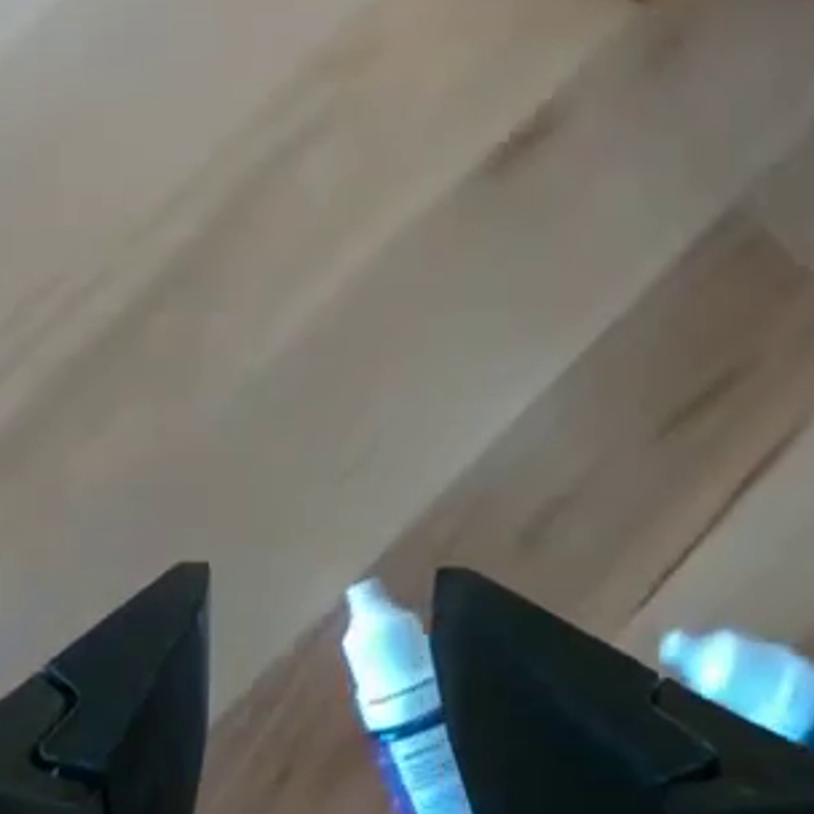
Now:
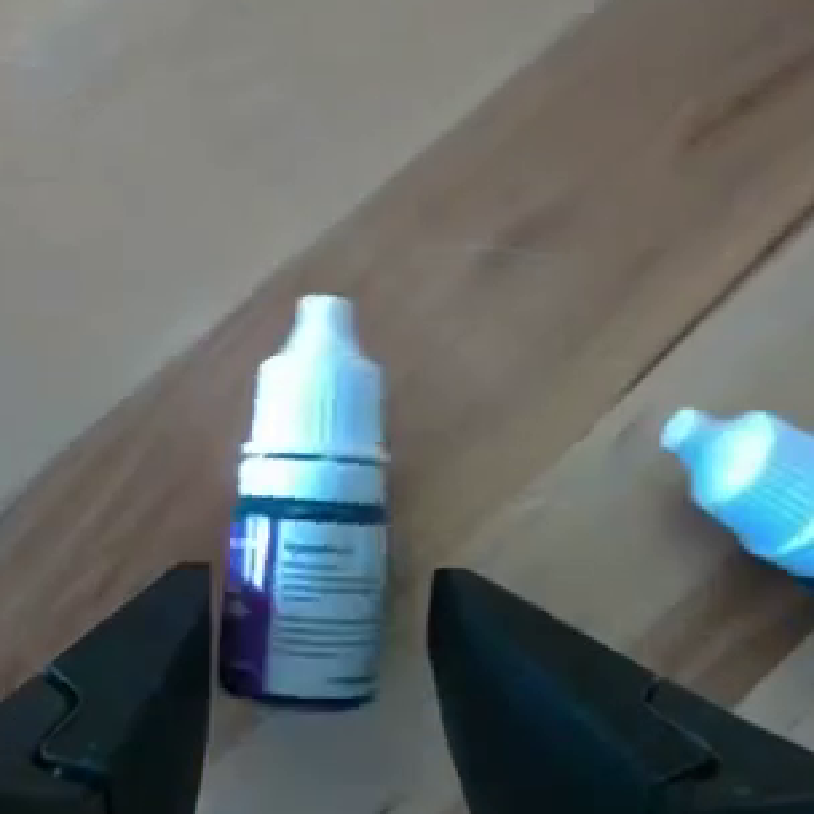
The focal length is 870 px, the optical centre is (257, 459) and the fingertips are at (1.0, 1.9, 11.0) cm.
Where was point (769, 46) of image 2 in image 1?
[713, 362]
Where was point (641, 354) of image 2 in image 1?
[644, 586]
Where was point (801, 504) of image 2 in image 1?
[763, 695]
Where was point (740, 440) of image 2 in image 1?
[711, 655]
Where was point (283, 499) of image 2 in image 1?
[392, 728]
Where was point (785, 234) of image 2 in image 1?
[743, 487]
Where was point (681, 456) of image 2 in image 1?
[674, 668]
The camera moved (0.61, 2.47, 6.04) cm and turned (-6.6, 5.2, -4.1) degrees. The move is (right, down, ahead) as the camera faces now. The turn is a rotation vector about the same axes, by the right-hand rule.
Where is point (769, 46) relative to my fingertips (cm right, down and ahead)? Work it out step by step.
Same point in image 1: (713, 362)
Lens distortion: small
With the camera's turn undone = (713, 362) rotated by (6.6, -5.2, 4.1) degrees = (632, 295)
Parallax in y = 295 - 46 = 249 px
Pixels from centre = 295 - 459 = -164 px
Depth = (focal length × move down - pixels from centre × move ahead) / parallax = (870 × 2.47 - (-164) × 6.04) / 249 = (2148.9 - (-990.56)) / 249 = 3139.46 / 249 = 12.6 cm
Right of the camera = (x - centre x) × depth / focal length = (769 - 257) × 12.6 / 870 = 7.4 cm
Down from the camera = (y - centre y) × depth / focal length = (46 - 459) × 12.6 / 870 = -6.0 cm
From the fingertips = (right, down, depth) - fingertips = (7.4, -6.0, 12.6) - (1.0, 1.9, 11.0) = (6.4, -7.9, 1.6) cm
Between the fingers? no
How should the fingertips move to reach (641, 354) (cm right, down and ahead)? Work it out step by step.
Same point in image 1: (644, 586)
Lens distortion: small
With the camera's turn undone = (644, 586) rotated by (6.6, -5.2, 4.1) degrees = (543, 506)
Parallax in y = 506 - 354 = 152 px
Pixels from centre = 506 - 459 = 47 px
Depth = (focal length × move down - pixels from centre × move ahead) / parallax = (870 × 2.47 - 47 × 6.04) / 152 = (2148.9 - 283.88) / 152 = 1865.02 / 152 = 12.3 cm
Right of the camera = (x - centre x) × depth / focal length = (641 - 257) × 12.3 / 870 = 5.4 cm
Down from the camera = (y - centre y) × depth / focal length = (354 - 459) × 12.3 / 870 = -1.5 cm
From the fingertips = (right, down, depth) - fingertips = (5.4, -1.5, 12.3) - (1.0, 1.9, 11.0) = (4.4, -3.4, 1.3) cm
Between the fingers? no
